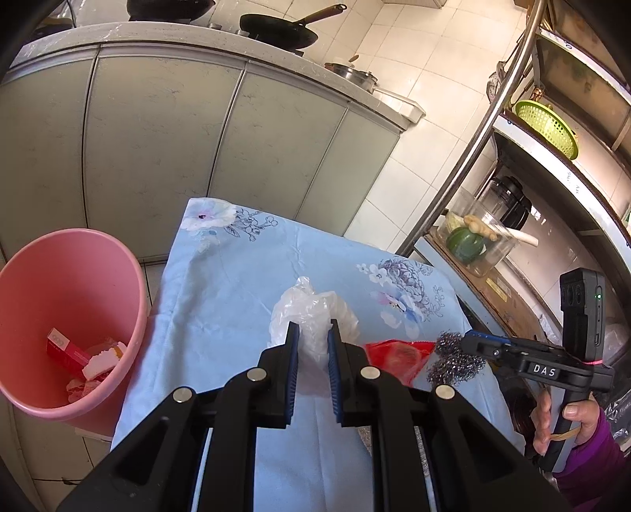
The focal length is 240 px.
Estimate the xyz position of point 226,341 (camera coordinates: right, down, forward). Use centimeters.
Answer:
(-8.1, 6.9, 20.8)

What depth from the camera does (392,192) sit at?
105.8 cm

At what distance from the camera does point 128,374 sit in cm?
14.1

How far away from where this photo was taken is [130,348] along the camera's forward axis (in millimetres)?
144

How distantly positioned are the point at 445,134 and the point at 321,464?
1116mm

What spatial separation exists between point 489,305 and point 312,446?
518 millimetres

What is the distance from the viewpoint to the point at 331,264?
1.209 feet

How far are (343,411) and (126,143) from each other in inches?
26.88

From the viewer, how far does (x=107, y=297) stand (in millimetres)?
244

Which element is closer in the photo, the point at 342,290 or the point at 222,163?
the point at 342,290

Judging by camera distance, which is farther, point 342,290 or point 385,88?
point 385,88

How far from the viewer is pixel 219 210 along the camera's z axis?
32.7cm

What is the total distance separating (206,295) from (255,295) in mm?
57

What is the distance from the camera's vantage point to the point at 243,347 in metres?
0.212

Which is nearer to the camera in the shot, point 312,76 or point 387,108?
point 312,76

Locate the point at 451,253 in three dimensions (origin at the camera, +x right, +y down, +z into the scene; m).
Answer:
(0.347, -0.034, 0.540)

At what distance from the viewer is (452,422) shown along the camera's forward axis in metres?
0.051

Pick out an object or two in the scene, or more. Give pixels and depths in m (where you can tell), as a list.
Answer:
- crumpled clear plastic bag [308, 311]
- pink bin [59, 314]
- blue flowered tablecloth [236, 283]: 0.264 m
- metal shelf rack [471, 152]: 0.445 m
- scrubber [453, 358]: 0.206 m
